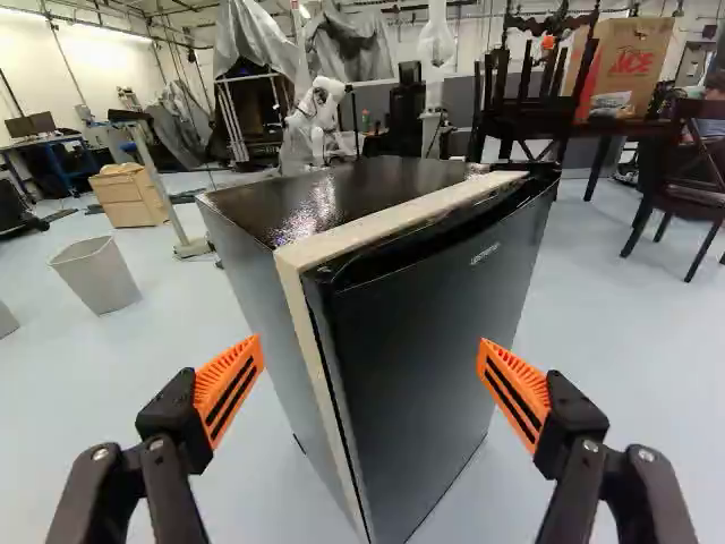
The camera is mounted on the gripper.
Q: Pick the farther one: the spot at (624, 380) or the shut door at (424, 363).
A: The spot at (624, 380).
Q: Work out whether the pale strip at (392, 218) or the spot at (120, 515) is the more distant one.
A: The pale strip at (392, 218).
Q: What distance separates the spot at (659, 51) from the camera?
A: 1.748 meters.
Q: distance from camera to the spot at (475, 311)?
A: 0.409 meters.
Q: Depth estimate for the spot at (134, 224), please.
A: 2.984 meters.
